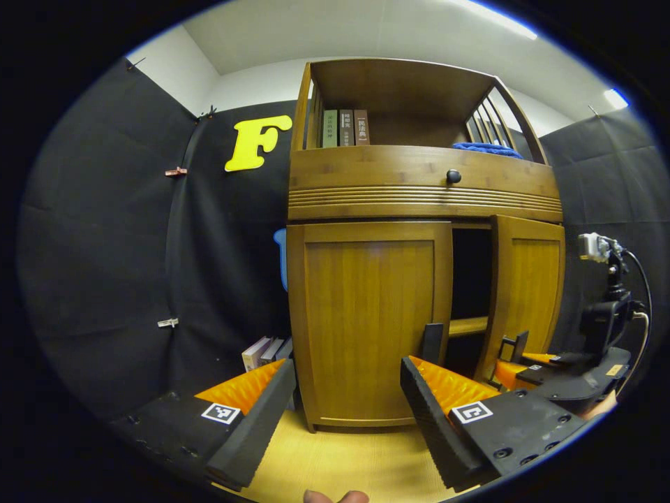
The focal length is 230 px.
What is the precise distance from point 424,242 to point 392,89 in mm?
636

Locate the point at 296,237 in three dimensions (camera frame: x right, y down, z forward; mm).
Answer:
(-66, -28, 374)

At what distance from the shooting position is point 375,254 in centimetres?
36.2

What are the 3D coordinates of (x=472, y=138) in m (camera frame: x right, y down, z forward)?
(0.536, -0.513, 0.652)

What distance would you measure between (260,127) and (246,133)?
0.075 meters

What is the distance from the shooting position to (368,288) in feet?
1.195

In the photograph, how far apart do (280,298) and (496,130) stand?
3.335 ft

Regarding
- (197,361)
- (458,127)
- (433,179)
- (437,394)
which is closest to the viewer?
(437,394)

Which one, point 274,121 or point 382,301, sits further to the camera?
point 274,121

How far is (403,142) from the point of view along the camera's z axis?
72.2 centimetres

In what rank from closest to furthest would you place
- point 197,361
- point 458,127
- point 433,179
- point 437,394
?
point 437,394, point 433,179, point 458,127, point 197,361

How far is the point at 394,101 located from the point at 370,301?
77.5 cm

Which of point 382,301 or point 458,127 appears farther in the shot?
point 458,127

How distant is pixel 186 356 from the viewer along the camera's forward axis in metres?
0.739

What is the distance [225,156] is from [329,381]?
1017 mm

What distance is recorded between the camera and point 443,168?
0.338 m

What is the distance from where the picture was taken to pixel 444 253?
343 mm

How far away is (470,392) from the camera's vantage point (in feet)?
0.237

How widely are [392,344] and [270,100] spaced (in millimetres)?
1287

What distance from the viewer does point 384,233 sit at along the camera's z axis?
0.356 metres

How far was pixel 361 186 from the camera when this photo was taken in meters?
0.362

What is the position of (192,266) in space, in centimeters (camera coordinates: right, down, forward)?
(-60.6, 6.9, 80.6)
